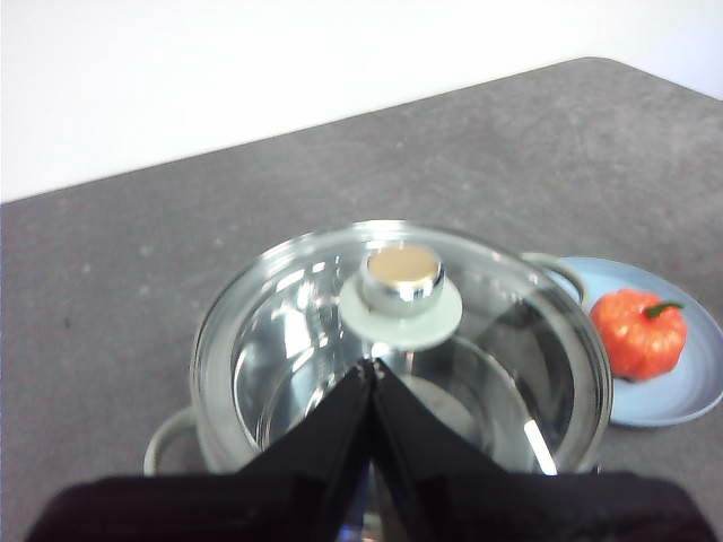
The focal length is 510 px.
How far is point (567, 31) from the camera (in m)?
1.00
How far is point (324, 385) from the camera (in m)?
0.37
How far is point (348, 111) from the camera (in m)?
0.87
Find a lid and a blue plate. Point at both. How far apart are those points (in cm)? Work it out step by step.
Lid: at (495, 349), depth: about 38.0 cm
Blue plate: at (679, 395), depth: about 43.9 cm
Difference in the image plane: about 17.7 cm
Depth difference = 43.9 - 38.0 = 5.9 cm
Distance = sqrt(difference in the image plane^2 + depth difference^2) = sqrt(17.7^2 + 5.9^2) = 18.7 cm
